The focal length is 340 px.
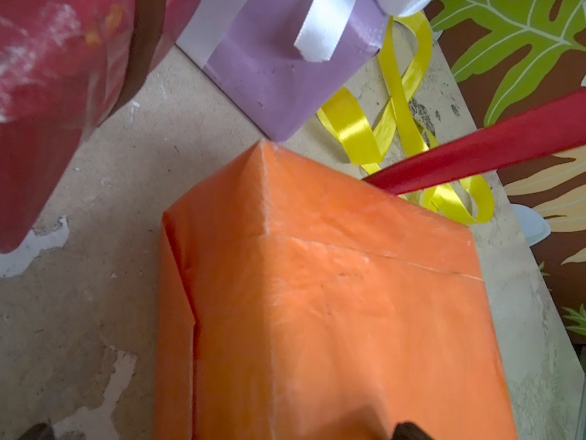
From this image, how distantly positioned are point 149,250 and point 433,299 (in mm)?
119

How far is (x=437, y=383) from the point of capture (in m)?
0.130

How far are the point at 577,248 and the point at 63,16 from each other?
25.77 inches

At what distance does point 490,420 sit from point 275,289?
4.34 inches

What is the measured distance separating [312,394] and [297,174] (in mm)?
62

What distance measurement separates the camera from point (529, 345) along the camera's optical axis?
1.381ft

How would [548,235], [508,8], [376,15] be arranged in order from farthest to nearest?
[548,235] → [508,8] → [376,15]

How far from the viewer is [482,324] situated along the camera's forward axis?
0.164 metres

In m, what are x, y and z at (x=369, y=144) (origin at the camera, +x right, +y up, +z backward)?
(0.051, 0.049, -0.266)

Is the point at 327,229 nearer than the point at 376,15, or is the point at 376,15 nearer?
the point at 327,229

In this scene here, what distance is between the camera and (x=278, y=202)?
0.105 metres

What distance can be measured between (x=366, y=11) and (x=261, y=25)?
48 millimetres

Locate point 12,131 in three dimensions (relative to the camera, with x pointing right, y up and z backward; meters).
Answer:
(-0.057, 0.017, -0.062)

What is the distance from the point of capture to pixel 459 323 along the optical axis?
0.153 metres

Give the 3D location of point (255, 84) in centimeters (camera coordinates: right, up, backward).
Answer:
(-2.2, 6.9, -19.5)

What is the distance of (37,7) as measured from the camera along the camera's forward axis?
66mm

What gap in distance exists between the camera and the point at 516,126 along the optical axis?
10.7 cm

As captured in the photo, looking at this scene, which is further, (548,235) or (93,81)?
(548,235)

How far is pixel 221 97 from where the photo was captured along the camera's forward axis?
0.679 ft

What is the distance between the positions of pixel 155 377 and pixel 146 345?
0.043ft

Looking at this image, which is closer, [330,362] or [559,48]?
[330,362]

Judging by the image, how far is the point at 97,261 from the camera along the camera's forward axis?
0.419ft

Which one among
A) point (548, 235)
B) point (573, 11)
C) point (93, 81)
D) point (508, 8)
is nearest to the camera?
point (93, 81)
